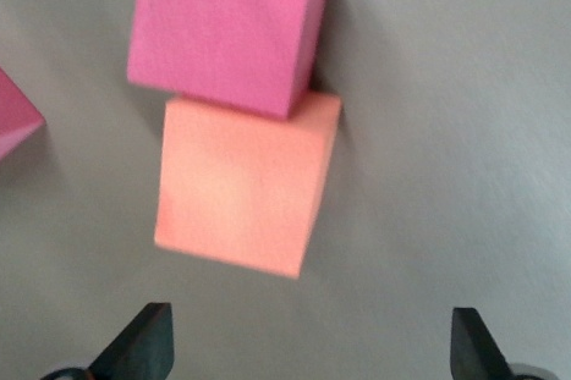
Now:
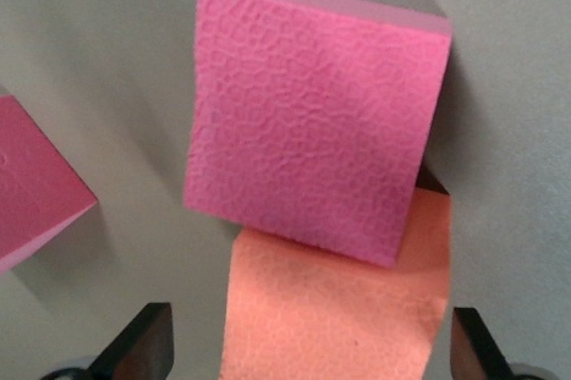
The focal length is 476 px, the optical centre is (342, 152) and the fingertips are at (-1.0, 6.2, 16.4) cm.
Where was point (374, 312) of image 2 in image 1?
[274, 155]
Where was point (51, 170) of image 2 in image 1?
[3, 90]
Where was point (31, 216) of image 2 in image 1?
out of view
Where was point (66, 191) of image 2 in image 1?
[16, 108]
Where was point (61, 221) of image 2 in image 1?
[12, 132]
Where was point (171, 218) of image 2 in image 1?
[112, 131]
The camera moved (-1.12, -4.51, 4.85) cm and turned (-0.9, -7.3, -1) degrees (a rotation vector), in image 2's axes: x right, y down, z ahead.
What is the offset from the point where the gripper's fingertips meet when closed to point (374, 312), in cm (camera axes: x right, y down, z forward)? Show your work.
In image 1: (274, 155)
Lens distortion: small
Corrected for the turn = (274, 155) rotated by (0.9, 7.3, 1) degrees = (335, 147)
Disparity in y = 147 - 312 = -165 px
Pixels from centre = 147 - 152 = -5 px
Depth = (focal length × move down - pixels from centre × move ahead) / disparity = (476 × (-4.51) - (-5) × 4.85) / (-165) = (-2146.76 - (-24.25)) / (-165) = -2122.51 / (-165) = 12.9 cm
Right of the camera = (x - centre x) × depth / focal length = (374 - 342) × 12.9 / 476 = 0.9 cm
Down from the camera = (y - centre y) × depth / focal length = (312 - 152) × 12.9 / 476 = 4.3 cm
From the fingertips = (right, down, depth) - fingertips = (0.9, 4.3, 12.9) - (-1.0, 6.2, 16.4) = (1.9, -1.9, -3.5) cm
Is that point where the fingertips would close? no
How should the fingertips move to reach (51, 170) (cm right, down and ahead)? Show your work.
In image 1: (3, 90)
Lens distortion: small
Corrected for the turn = (3, 90) rotated by (0.9, 7.3, 1) degrees = (88, 82)
Disparity in y = 82 - 170 = -88 px
Pixels from centre = 82 - 152 = -70 px
Depth = (focal length × move down - pixels from centre × move ahead) / disparity = (476 × (-4.51) - (-70) × 4.85) / (-88) = (-2146.76 - (-339.5)) / (-88) = -1807.26 / (-88) = 20.5 cm
Right of the camera = (x - centre x) × depth / focal length = (51 - 342) × 20.5 / 476 = -12.5 cm
Down from the camera = (y - centre y) × depth / focal length = (170 - 152) × 20.5 / 476 = 0.8 cm
From the fingertips = (right, down, depth) - fingertips = (-12.5, 0.8, 20.5) - (-1.0, 6.2, 16.4) = (-11.5, -5.4, 4.1) cm
Is that point where the fingertips would close? no
